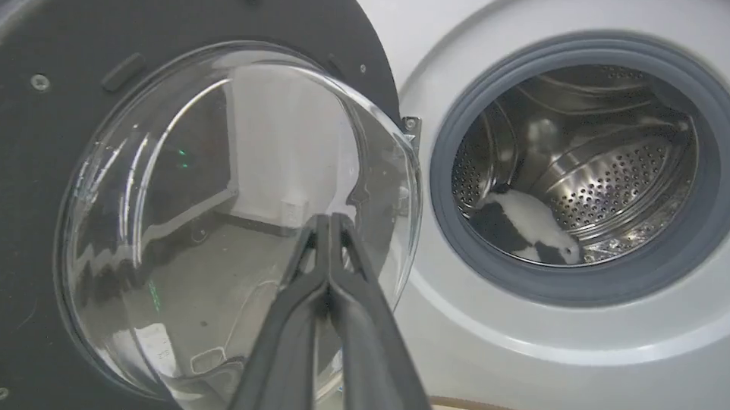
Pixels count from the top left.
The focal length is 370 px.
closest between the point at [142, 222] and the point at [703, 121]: point at [142, 222]
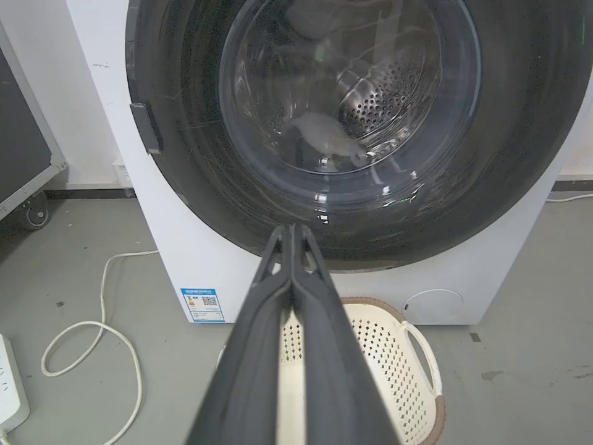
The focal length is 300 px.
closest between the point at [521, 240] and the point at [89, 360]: point at [521, 240]
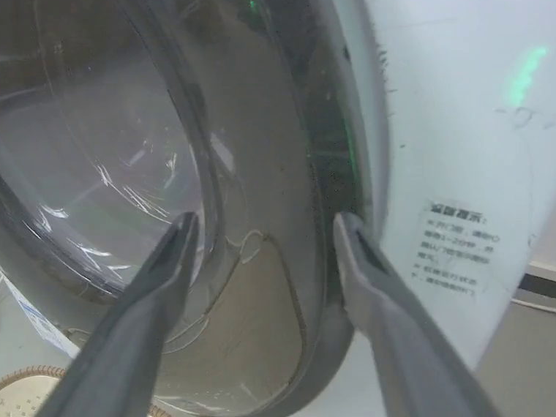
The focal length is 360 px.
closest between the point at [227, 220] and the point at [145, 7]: point at [145, 7]
